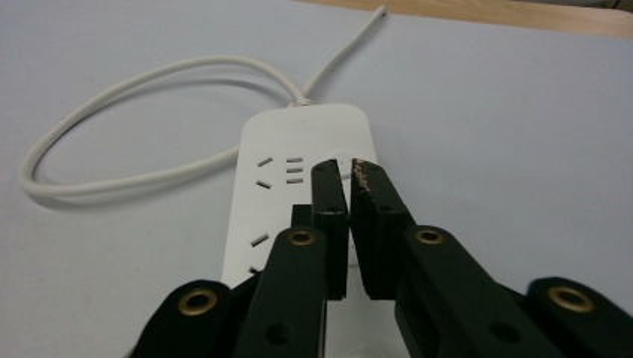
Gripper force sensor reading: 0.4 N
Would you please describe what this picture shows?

A black robotic gripper with brass-colored fittings is positioned over a white power strip with a looped white cable, resting on a pale surface.

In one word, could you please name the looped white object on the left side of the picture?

Cable

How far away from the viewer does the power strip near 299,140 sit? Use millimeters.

156 millimeters

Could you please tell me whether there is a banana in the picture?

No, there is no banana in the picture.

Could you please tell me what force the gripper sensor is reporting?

0.4 N

